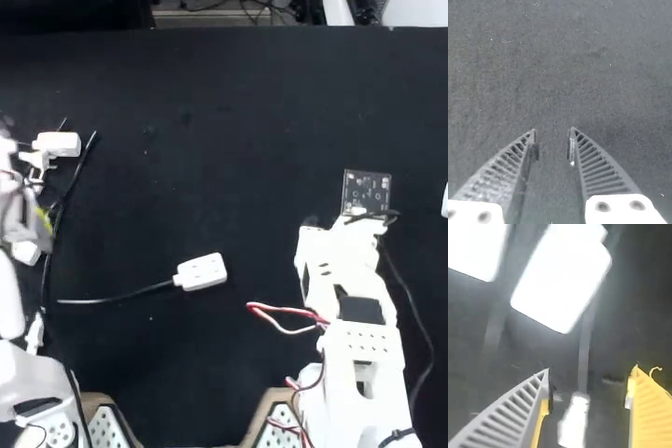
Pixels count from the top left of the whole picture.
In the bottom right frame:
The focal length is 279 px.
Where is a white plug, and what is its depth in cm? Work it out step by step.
Location: (561, 272)
Endpoints: (534, 251), (598, 286)
Apparent size = √((598 − 534)² + (286 − 251)²) = 73 px
Physical size ≈ 3.5 cm
Depth = focal length × physical size / apparent size = 279 × 3.5 / 73 = 13.4 cm
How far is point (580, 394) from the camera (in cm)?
19.6
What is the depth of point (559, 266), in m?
0.130
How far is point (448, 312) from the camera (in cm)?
15.9
